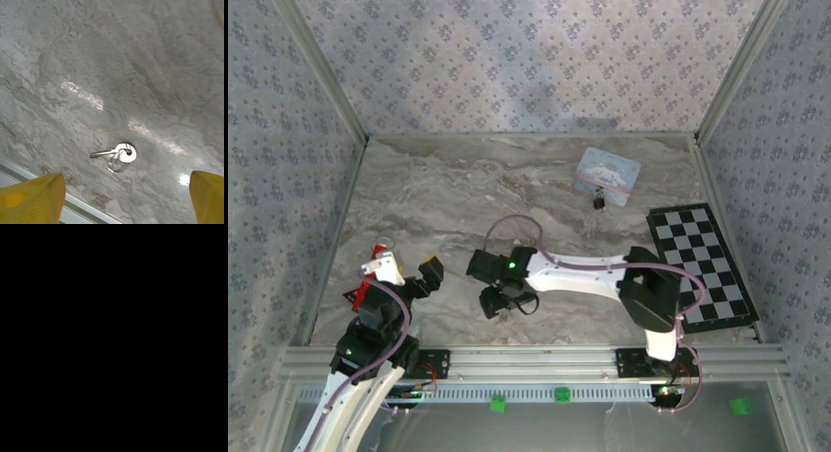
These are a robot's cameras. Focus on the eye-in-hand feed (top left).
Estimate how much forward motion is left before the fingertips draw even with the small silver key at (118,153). 50 millimeters in the pointing direction.
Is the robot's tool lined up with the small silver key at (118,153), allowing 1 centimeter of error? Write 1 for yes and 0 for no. 0
